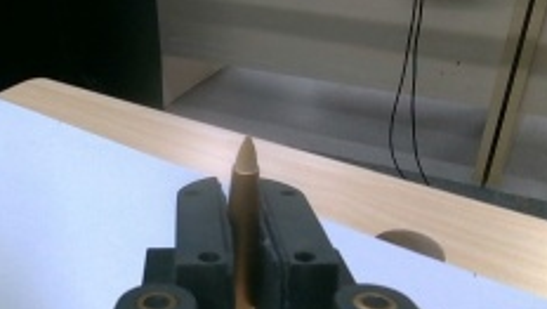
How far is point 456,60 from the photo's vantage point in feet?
4.57

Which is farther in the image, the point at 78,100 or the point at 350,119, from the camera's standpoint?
the point at 350,119

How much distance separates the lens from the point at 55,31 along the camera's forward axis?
4.747ft

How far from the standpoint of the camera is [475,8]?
131.9cm

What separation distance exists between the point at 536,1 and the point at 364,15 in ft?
1.26

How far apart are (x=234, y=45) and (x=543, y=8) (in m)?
0.84

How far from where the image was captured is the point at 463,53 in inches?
54.20

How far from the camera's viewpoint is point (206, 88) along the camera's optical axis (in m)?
2.16

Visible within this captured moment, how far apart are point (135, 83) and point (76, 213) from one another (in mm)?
1135

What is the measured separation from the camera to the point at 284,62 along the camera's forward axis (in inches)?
63.99

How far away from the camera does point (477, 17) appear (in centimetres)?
132.4

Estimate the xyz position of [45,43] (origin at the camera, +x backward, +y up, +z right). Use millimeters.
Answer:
(-1432, 326, -663)

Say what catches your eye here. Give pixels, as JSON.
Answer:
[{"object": "slim tan handle", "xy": [241, 227]}]

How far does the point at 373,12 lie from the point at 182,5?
64.4 cm

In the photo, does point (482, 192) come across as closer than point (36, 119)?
No

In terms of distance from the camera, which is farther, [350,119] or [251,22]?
[350,119]

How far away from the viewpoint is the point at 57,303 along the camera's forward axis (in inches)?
11.83

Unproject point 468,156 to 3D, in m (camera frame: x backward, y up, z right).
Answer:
(-1.558, -0.010, 0.541)
